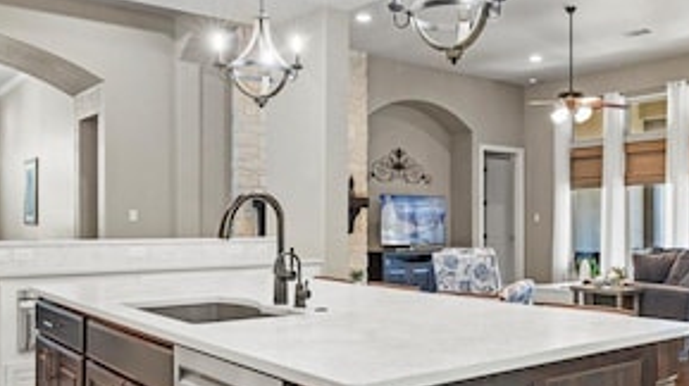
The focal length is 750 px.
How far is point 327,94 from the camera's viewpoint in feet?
19.4

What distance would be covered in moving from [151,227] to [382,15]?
9.68 ft

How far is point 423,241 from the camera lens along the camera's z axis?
32.1 feet

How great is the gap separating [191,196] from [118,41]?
150 cm

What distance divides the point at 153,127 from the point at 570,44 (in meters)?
4.49

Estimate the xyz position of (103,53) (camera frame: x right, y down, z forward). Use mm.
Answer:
(-2067, -1206, 6764)

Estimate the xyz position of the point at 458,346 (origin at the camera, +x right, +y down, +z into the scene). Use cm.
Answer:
(27, 36, 171)

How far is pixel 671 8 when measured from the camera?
666 cm

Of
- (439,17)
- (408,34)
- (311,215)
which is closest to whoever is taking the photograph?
(439,17)

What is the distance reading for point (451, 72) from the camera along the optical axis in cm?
982

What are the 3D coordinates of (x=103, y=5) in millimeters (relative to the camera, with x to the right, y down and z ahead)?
(-2070, -1623, 6791)

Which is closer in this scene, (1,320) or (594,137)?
(1,320)

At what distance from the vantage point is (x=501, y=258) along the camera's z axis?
10.7 m

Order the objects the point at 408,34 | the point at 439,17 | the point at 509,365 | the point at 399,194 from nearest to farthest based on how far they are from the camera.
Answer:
the point at 509,365 → the point at 439,17 → the point at 408,34 → the point at 399,194

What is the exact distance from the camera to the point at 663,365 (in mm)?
1938

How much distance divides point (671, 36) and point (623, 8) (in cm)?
141

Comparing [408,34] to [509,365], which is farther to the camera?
[408,34]

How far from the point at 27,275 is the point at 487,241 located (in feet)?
24.1

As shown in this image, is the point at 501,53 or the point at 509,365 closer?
the point at 509,365

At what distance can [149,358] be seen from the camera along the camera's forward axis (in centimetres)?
218

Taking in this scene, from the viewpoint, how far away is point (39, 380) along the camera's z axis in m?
3.26

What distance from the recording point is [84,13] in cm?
668

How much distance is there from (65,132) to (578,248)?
668 centimetres
